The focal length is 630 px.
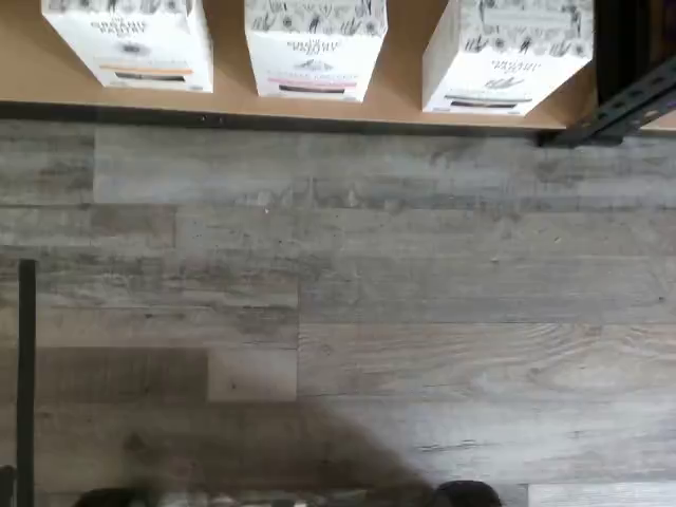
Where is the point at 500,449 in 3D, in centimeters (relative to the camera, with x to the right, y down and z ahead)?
(18.8, 22.6, 78.7)

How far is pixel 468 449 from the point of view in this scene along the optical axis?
30.85 inches

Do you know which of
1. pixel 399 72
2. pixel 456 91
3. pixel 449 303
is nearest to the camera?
pixel 456 91

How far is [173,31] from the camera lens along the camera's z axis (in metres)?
0.57

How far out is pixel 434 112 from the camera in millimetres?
739

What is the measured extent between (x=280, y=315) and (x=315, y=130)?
23.6 cm

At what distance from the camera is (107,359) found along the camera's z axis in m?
0.76

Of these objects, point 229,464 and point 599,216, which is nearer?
point 229,464

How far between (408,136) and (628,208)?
0.30m

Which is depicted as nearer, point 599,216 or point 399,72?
point 399,72

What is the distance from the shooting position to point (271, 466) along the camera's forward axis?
2.501 ft

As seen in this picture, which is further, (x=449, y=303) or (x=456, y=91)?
(x=449, y=303)

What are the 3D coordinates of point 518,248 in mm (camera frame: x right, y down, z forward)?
(217, -21, 809)

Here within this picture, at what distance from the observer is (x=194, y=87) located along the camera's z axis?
0.70 metres

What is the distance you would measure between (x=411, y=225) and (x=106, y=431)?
17.39 inches

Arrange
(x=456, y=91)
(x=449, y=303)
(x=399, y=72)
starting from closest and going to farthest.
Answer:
(x=456, y=91) < (x=399, y=72) < (x=449, y=303)

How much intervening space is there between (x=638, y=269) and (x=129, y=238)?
63.8cm

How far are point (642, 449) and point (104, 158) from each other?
0.76 metres

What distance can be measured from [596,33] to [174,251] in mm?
563

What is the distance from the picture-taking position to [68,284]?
29.98 inches

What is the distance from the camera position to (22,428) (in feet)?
2.46

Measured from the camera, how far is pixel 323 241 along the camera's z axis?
788 millimetres

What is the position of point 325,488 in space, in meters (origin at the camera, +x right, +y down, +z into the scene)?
(-0.026, 0.267, 0.764)
